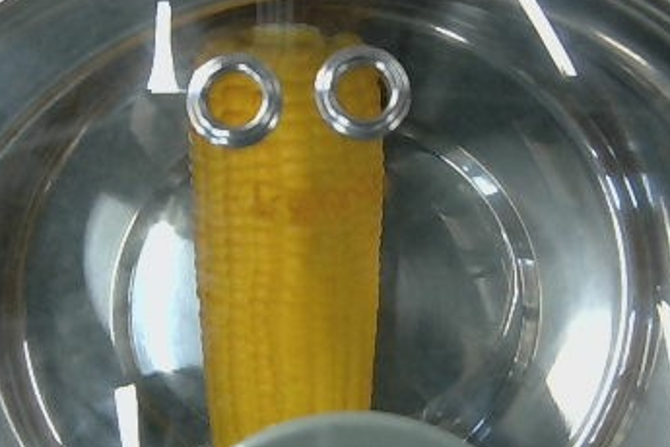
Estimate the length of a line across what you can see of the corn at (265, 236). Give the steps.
Actual size: about 4.7 cm
Opposite edges: (196, 240), (379, 230)
Size in the image = sqrt((379 - 196)^2 + (240 - 230)^2) = 183 px
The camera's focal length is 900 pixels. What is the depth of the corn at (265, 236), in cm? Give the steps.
Depth = focal length * actual size / size in the image = 900 * 4.7 / 183 = 23.1 cm
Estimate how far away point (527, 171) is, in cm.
26.3
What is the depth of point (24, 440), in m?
0.267
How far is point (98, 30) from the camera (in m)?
0.194
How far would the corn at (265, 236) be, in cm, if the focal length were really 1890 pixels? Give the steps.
Depth = focal length * actual size / size in the image = 1890 * 4.7 / 183 = 48.5 cm
